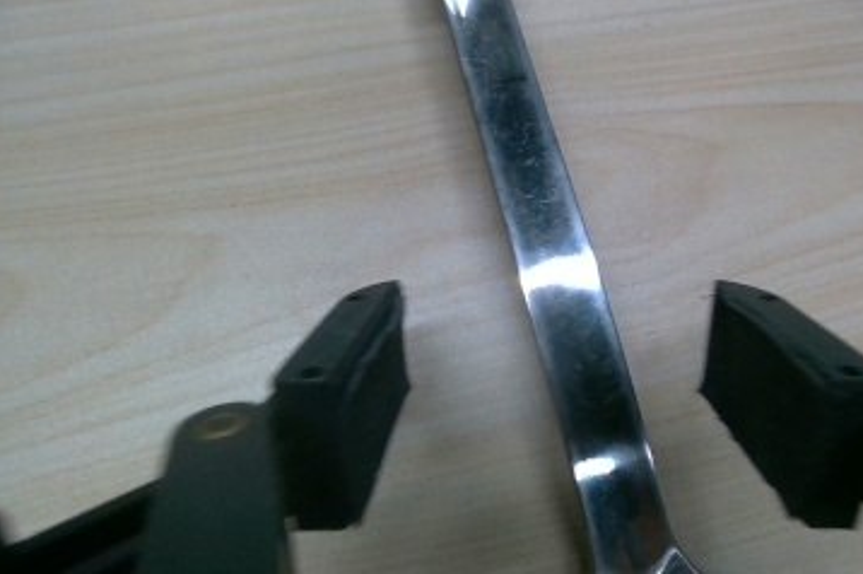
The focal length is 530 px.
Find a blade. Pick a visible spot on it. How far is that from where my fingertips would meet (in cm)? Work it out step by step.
Where the fingertips would meet: at (551, 319), depth ≈ 11.4 cm
Blade: at (560, 283), depth ≈ 11.7 cm
Ahead = object depth - fingertip depth = 11.7 - 11.4 = 0.3 cm
Right of the fingertips ≈ 0.2 cm
Down from the fingertips ≈ -0.8 cm
Straight-line distance = √(ahead² + right² + down²) = √(0.3² + 0.2² + (-0.8)²) = 0.9 cm
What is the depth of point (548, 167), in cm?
12.3
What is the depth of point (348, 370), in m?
0.070
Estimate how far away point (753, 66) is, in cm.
14.3
